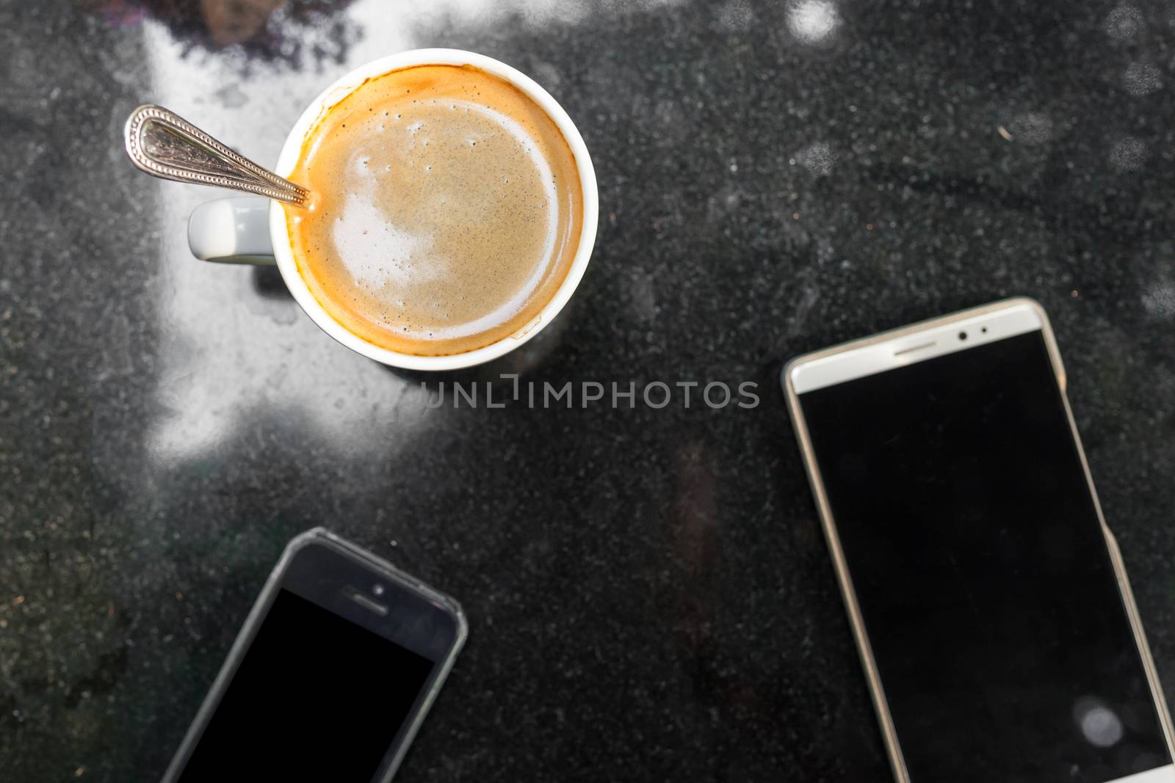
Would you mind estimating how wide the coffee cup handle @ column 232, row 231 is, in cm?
2.3 cm
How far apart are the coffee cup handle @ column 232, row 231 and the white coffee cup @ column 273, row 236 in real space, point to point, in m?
0.014 m
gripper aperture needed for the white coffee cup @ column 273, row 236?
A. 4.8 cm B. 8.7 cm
B
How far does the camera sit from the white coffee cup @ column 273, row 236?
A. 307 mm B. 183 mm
A
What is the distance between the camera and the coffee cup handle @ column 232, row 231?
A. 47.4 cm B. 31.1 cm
B
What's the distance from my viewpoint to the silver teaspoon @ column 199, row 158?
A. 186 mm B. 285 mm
B
